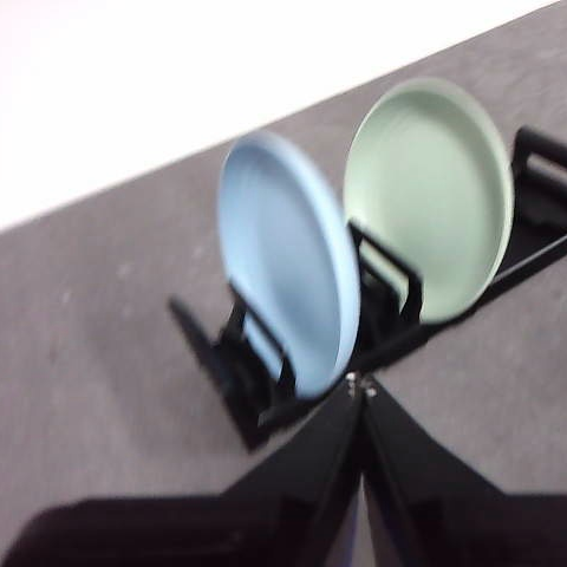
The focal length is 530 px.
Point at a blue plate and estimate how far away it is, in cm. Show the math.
Pixel: (287, 248)
Edges: (236, 141), (343, 368)
Span in pixels = √((343 - 236)² + (368 - 141)²) = 251 px
True span ≈ 18.5 cm
Distance from the camera = focal length · true span / span in pixels = 530 · 18.5 / 251 = 39.1 cm
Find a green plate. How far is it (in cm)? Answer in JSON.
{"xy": [429, 189], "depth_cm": 46.5}
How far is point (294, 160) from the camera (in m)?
0.35
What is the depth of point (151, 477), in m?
0.41
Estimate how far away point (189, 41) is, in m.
0.70
